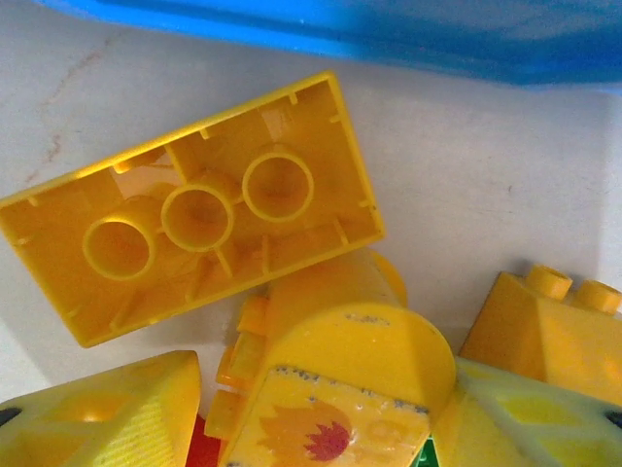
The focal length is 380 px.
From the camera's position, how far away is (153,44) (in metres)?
0.080

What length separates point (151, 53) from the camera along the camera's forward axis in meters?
0.080

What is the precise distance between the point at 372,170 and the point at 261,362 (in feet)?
0.166

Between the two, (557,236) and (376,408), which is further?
(557,236)

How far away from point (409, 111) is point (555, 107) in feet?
0.118

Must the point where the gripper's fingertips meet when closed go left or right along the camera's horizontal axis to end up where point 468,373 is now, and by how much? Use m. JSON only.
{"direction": "right", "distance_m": 0.032}

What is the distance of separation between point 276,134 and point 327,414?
5.5 centimetres

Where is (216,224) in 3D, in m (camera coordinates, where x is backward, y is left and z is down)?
(-0.078, 0.019, -0.002)

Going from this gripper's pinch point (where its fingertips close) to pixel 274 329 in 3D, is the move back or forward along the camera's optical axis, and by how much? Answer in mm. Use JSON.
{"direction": "back", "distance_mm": 20}

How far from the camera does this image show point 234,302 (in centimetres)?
10.1

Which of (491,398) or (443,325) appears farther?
(443,325)

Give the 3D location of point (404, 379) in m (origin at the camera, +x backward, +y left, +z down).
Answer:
(-0.071, -0.018, 0.027)

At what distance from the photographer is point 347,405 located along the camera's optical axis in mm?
71

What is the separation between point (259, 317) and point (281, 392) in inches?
0.80

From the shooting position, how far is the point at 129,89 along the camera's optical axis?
0.082 metres

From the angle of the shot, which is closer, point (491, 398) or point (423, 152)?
point (491, 398)

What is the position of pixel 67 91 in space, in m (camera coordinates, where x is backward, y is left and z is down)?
(-0.081, 0.052, -0.030)

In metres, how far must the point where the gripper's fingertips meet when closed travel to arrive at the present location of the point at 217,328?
0.029

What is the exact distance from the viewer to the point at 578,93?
0.090 m

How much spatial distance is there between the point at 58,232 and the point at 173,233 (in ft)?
0.073

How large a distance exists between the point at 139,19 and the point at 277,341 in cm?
5.6

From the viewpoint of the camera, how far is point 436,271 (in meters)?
0.103

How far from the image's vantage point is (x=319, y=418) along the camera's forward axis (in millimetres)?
72

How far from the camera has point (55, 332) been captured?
99 mm

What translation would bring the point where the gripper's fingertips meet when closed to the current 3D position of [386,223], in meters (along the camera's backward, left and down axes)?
(-0.003, -0.018, -0.036)
